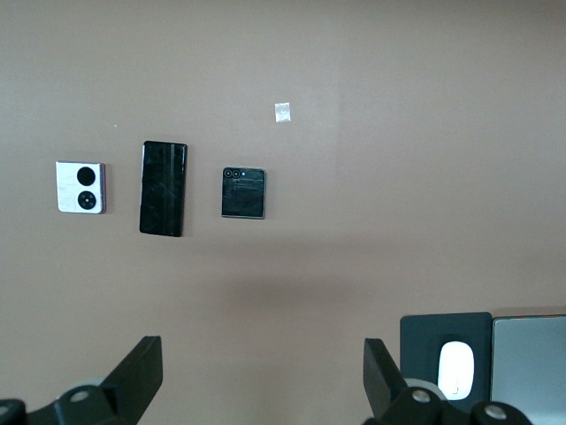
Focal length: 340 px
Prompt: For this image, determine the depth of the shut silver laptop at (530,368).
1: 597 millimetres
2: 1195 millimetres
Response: 1

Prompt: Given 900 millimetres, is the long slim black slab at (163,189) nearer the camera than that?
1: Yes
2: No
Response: 1

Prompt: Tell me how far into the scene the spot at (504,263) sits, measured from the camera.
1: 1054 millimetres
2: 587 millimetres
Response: 2

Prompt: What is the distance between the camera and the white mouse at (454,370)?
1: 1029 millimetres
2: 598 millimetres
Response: 2

